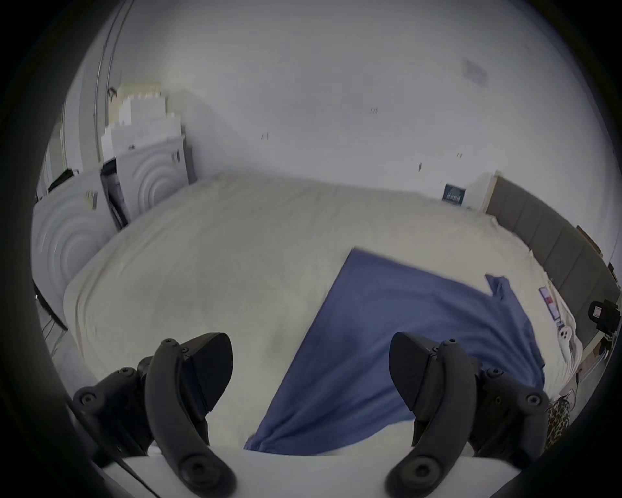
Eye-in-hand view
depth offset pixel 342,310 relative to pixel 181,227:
-21.2 centimetres
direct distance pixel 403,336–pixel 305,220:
52.4 centimetres
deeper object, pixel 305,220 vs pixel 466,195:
pixel 466,195
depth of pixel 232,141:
102.0 centimetres
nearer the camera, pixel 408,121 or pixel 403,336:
pixel 403,336
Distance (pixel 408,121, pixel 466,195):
64.6 centimetres
